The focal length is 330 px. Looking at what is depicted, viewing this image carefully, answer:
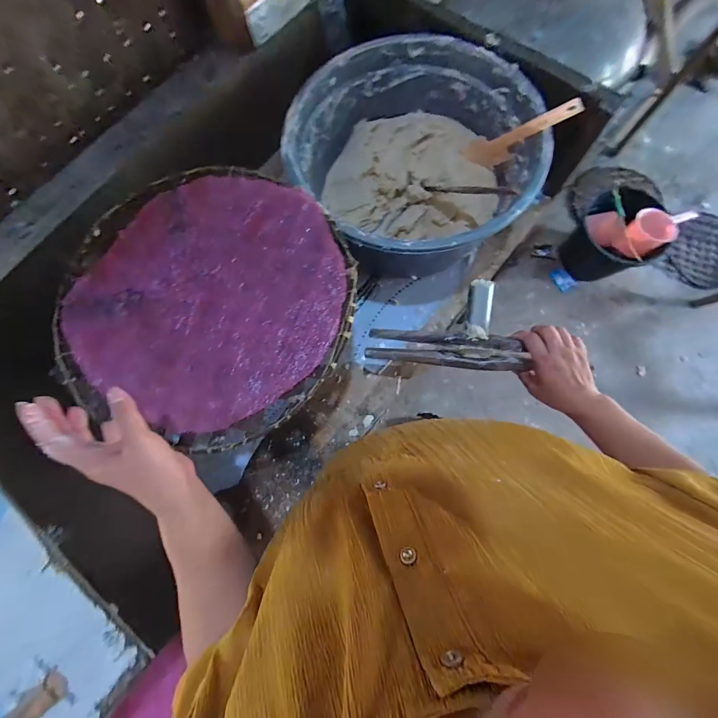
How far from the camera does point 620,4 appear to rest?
679mm

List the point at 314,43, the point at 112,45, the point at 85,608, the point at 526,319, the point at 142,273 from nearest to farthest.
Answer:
the point at 85,608, the point at 142,273, the point at 112,45, the point at 314,43, the point at 526,319

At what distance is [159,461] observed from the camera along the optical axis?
29.5 centimetres

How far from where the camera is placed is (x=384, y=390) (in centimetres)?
60.5

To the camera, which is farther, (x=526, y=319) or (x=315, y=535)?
(x=526, y=319)

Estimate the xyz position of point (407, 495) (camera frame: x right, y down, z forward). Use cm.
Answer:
(4.0, 11.1, 27.0)

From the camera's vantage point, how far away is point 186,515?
30.6 centimetres

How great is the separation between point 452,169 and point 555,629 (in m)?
0.706

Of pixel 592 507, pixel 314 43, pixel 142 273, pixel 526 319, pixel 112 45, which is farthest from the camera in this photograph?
pixel 526 319

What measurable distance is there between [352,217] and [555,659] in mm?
686

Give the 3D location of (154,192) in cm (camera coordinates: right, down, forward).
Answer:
(-29.0, -23.6, 47.2)

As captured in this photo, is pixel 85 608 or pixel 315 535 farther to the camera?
pixel 85 608

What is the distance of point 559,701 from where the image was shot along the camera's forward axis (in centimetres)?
14.8

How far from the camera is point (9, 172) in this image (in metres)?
0.579

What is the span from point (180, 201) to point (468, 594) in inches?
22.02

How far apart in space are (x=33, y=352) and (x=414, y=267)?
62.7 centimetres

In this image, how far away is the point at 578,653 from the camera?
15.9cm

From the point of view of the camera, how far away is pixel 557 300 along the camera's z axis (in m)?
1.461

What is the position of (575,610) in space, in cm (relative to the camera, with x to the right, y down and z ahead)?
(11.2, 13.0, 17.2)

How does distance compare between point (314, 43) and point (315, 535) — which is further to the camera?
point (314, 43)

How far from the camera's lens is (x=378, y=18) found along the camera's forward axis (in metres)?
0.647

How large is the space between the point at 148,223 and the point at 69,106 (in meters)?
0.352

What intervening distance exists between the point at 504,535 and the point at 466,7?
1.061 m
